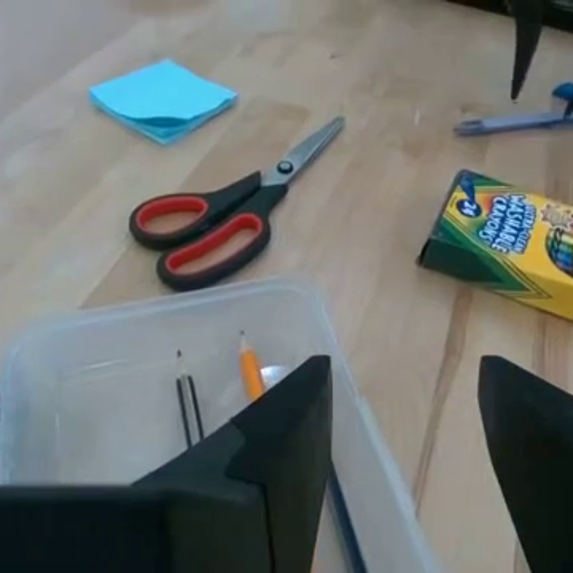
Input: Sideways distance, fingertips to the orange pencil at column 250, row 360?
Output: Something like 63 mm left.
Input: remaining fingertip advance to the orange pencil at column 250, row 360?
Output: Still 121 mm.
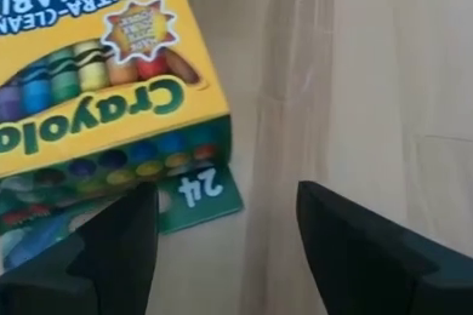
Input: Sideways distance, fingertips to the yellow-green crayon box at column 87, row 112?
Output: Something like 37 mm left.
